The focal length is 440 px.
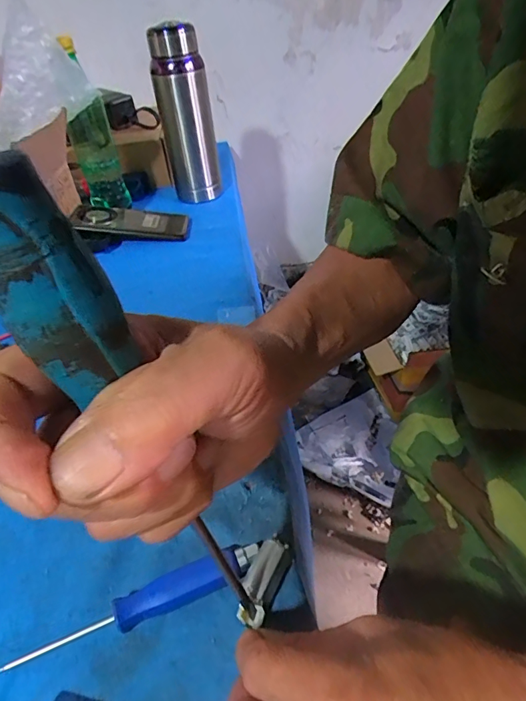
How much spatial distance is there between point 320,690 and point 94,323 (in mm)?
167

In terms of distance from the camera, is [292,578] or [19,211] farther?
[292,578]

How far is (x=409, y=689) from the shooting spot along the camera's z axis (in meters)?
0.173

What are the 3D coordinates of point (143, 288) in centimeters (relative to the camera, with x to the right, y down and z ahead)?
(-14.9, -7.7, 54.6)

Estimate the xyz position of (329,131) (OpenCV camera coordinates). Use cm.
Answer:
(14.7, -48.5, 97.6)

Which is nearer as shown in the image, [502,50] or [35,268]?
[35,268]

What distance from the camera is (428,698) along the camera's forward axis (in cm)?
17.3

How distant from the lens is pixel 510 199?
8.48 inches

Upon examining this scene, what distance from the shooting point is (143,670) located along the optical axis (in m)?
0.244

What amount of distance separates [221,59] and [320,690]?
987mm

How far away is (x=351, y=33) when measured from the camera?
864 millimetres

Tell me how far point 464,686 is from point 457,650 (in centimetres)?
1.3

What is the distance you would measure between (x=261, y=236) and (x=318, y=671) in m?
0.987

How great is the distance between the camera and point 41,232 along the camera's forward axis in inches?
4.23

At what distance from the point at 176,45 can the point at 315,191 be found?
1.792ft

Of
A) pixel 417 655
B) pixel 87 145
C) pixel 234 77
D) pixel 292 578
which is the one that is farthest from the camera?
pixel 234 77

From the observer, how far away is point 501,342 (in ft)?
0.853

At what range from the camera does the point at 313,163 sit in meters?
1.022

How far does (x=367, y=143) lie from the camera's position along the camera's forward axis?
1.089 ft

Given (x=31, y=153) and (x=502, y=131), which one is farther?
(x=31, y=153)

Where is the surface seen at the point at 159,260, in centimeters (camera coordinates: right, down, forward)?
(-13.9, -12.0, 59.0)

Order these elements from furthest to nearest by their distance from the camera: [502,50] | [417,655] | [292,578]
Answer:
[292,578], [502,50], [417,655]

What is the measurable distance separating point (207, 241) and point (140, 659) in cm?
50.0
